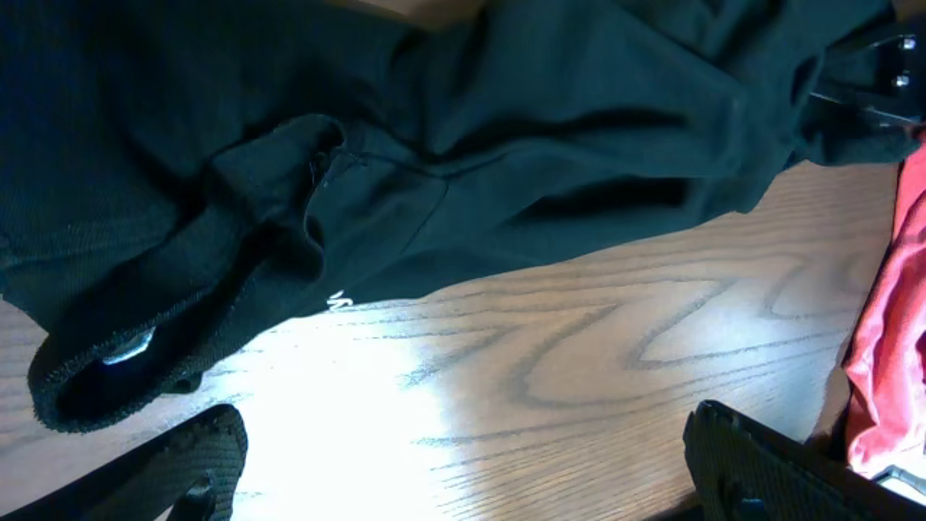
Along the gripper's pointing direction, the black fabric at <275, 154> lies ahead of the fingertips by 12.6 cm.
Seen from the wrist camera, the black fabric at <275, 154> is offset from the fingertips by 8.0 cm to the left.
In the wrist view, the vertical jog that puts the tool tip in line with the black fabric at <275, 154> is 2.6 cm up.
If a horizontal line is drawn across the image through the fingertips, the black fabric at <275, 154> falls above it.
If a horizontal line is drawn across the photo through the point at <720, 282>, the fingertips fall below it.
